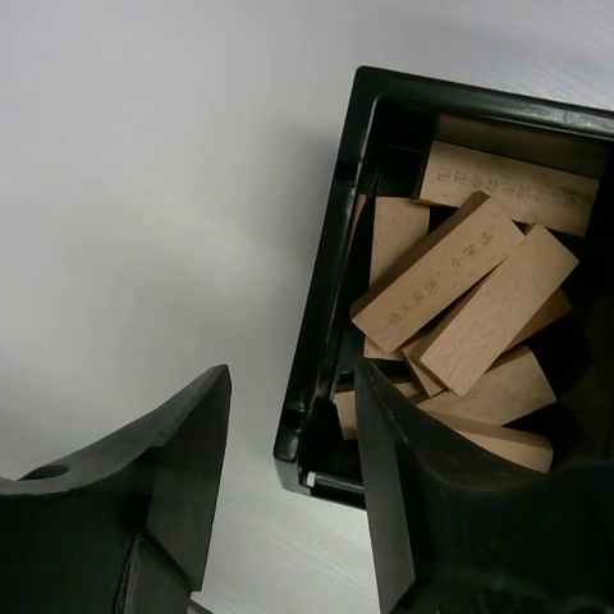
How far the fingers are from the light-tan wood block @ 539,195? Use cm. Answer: Roughly 13 cm.
